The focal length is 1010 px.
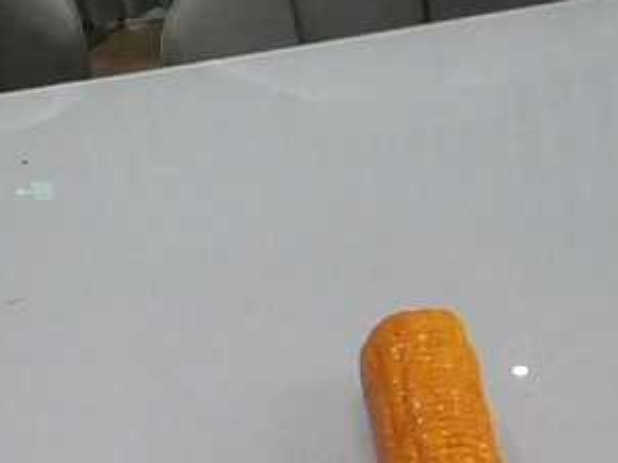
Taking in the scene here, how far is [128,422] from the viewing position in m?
0.43

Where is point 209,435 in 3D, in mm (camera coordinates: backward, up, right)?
(-411, -84, -41)

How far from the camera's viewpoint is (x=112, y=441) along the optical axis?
16.46 inches

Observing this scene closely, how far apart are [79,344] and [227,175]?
0.20 metres

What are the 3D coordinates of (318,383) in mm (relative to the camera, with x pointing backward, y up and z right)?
(-432, -65, 4)

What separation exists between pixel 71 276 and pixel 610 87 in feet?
1.20

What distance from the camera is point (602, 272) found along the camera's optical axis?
47.5cm

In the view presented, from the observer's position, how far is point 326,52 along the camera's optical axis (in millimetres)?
850

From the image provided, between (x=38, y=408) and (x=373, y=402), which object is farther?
(x=38, y=408)

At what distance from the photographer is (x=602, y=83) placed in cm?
68.4

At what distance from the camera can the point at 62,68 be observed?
1.07m

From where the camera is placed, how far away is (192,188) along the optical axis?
0.64 m

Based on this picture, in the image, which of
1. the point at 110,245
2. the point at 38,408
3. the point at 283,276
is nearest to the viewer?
the point at 38,408

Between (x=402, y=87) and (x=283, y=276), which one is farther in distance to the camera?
(x=402, y=87)

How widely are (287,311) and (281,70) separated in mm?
375

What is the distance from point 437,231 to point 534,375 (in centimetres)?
13.9

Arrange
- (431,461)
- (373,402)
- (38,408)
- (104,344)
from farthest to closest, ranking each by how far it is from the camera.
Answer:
1. (104,344)
2. (38,408)
3. (373,402)
4. (431,461)

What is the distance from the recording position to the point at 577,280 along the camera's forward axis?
1.553 feet

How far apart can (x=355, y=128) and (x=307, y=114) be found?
53 mm

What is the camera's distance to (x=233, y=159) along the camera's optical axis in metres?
0.68

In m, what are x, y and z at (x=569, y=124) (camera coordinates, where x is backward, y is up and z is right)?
(-0.634, 0.064, 0.156)

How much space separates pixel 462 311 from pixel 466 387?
0.12 metres

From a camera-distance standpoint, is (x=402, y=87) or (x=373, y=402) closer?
(x=373, y=402)
